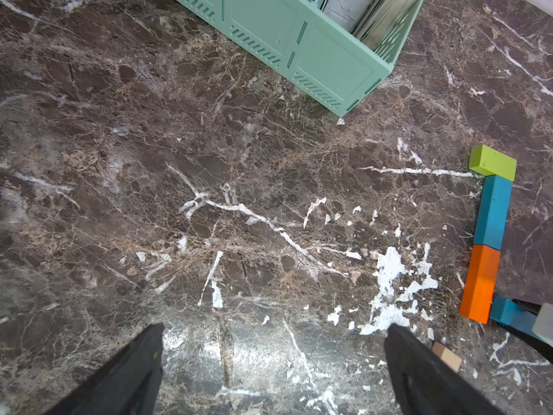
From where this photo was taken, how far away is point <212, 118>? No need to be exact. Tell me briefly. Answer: It's about 25cm away.
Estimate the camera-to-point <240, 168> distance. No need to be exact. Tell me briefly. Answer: The camera is 26cm from point <240, 168>.
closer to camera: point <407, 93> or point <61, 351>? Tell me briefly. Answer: Point <61, 351> is closer.
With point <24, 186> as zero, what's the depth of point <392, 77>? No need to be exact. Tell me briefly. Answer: The gap is 9cm.
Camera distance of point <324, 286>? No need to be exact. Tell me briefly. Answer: 27cm.
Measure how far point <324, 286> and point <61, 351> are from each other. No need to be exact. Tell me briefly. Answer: It's about 26cm.
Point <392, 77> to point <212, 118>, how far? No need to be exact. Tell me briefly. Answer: Straight line: 24cm.
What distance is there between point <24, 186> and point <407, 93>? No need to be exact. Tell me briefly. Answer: About 43cm apart.
